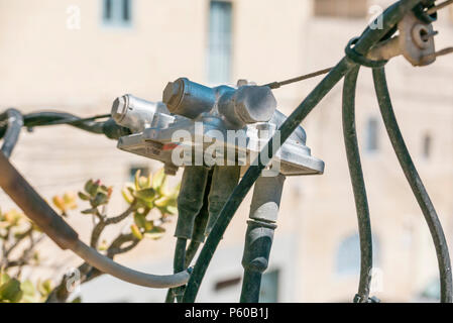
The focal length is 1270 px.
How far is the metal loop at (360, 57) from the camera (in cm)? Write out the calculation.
Edges: (350, 39), (382, 66)
Physical size ≈ 3.0 cm
Size in the image = sqrt((382 - 350)^2 + (66 - 39)^2) = 42 px
Distance = focal length * physical size / size in the image = 1270 * 3.0 / 42 = 90.7 cm
